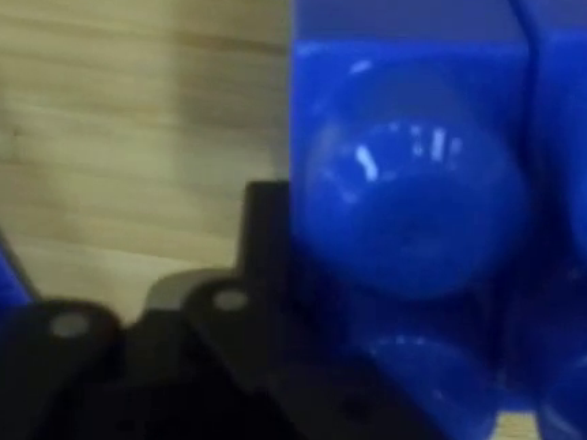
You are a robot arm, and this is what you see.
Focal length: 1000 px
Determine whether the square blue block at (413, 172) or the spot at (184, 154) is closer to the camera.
The square blue block at (413, 172), it seems.

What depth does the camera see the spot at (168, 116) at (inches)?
That's 7.2 inches.

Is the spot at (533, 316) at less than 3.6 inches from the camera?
No

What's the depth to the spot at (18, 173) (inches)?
Somewhere near 7.6 inches.

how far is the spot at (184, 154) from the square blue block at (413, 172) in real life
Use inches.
I get 2.9 inches.

